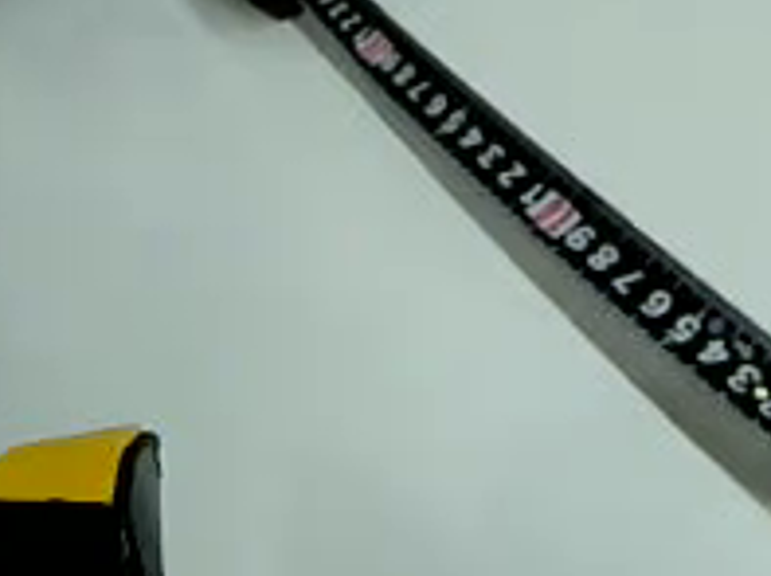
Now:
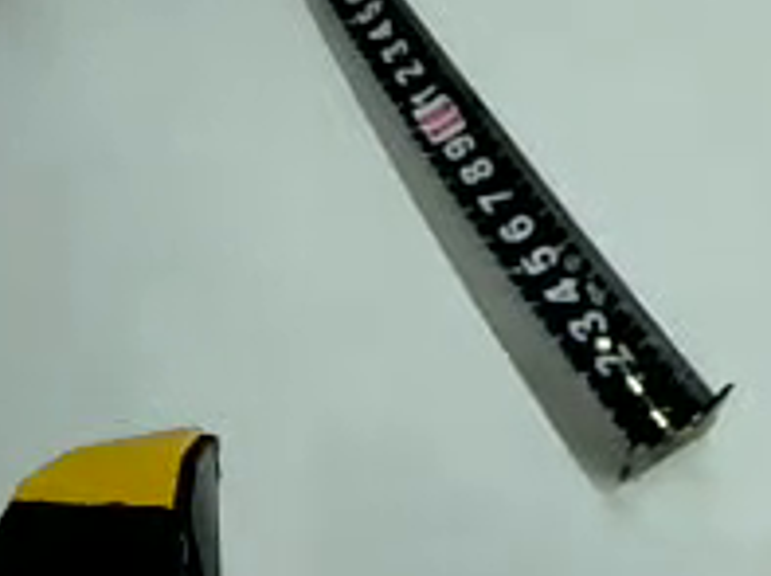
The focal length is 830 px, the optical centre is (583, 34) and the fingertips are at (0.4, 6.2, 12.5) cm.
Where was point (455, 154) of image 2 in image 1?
[578, 245]
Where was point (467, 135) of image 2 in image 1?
[585, 225]
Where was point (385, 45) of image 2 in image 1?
[479, 151]
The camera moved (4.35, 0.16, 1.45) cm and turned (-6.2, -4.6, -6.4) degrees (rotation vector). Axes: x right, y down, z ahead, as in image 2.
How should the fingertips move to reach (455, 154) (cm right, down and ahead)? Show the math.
Same point in image 1: (578, 245)
Lens distortion: small
Without the rotation = (578, 245) rotated by (6.2, 4.6, 6.4) degrees = (626, 154)
Disparity in x = 626 - 455 = 171 px
Pixels from centre = 626 - 583 = 43 px
Depth = (focal length × move right - pixels from centre × move ahead) / disparity = (830 × 4.35 - 43 × 1.45) / 171 = (3610.5 - 62.35) / 171 = 3548.15 / 171 = 20.7 cm
Right of the camera = (x - centre x) × depth / focal length = (455 - 583) × 20.7 / 830 = -3.2 cm
Down from the camera = (y - centre y) × depth / focal length = (154 - 34) × 20.7 / 830 = 3.0 cm
Offset = (right, down, depth) - fingertips = (-3.2, 3.0, 20.7) - (0.4, 6.2, 12.5) = (-3.6, -3.2, 8.2) cm
Between the fingers? no
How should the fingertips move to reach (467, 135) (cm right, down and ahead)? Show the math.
Same point in image 1: (585, 225)
Lens distortion: small
Without the rotation = (585, 225) rotated by (6.2, 4.6, 6.4) degrees = (635, 136)
Disparity in x = 635 - 467 = 168 px
Pixels from centre = 635 - 583 = 52 px
Depth = (focal length × move right - pixels from centre × move ahead) / disparity = (830 × 4.35 - 52 × 1.45) / 168 = (3610.5 - 75.4) / 168 = 3535.1 / 168 = 21.0 cm
Right of the camera = (x - centre x) × depth / focal length = (467 - 583) × 21.0 / 830 = -2.9 cm
Down from the camera = (y - centre y) × depth / focal length = (135 - 34) × 21.0 / 830 = 2.6 cm
Offset = (right, down, depth) - fingertips = (-2.9, 2.6, 21.0) - (0.4, 6.2, 12.5) = (-3.3, -3.6, 8.5) cm
Between the fingers? no
